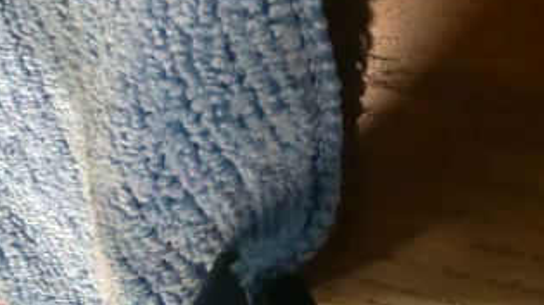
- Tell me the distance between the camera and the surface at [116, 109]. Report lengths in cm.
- 8.9 centimeters
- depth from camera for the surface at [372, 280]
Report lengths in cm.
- 9.0 centimeters
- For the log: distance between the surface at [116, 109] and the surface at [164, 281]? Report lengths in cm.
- 3.3 centimeters
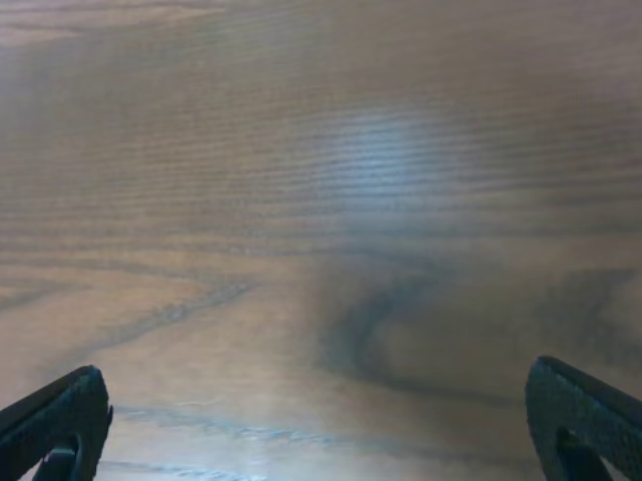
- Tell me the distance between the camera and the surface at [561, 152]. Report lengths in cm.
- 20.2 centimeters
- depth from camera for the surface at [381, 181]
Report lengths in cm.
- 21.2 centimeters
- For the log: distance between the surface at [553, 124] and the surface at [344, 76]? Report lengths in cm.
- 10.7 centimeters
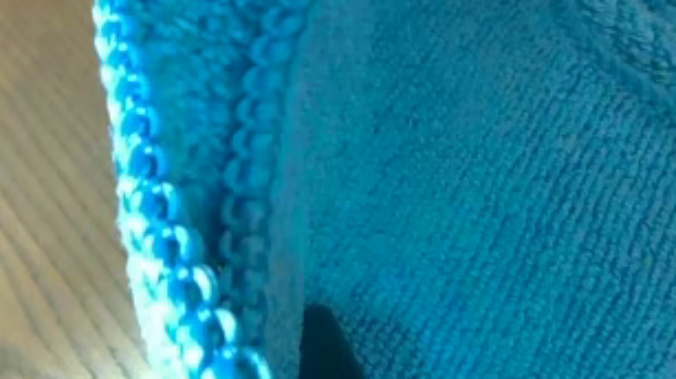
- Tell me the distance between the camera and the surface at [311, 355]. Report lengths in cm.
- 8.1 centimeters
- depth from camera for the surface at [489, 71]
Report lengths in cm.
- 15.8 centimeters
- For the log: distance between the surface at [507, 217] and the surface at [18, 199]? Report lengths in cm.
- 15.8 centimeters
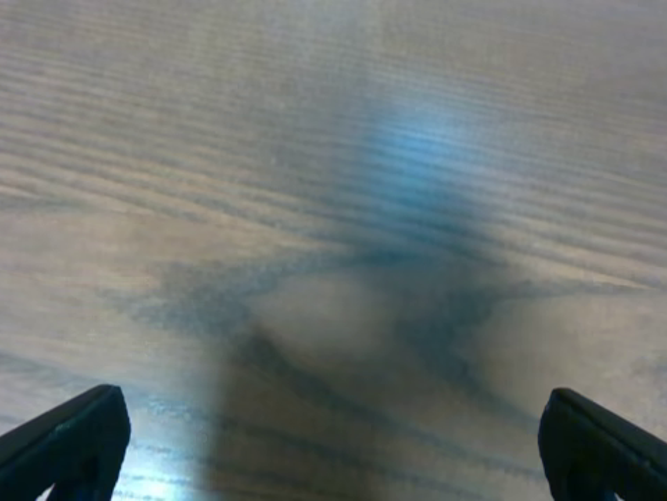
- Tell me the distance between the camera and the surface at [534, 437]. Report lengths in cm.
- 17.5 centimeters
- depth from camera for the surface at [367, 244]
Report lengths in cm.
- 19.6 centimeters
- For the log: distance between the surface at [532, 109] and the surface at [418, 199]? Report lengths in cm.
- 8.2 centimeters
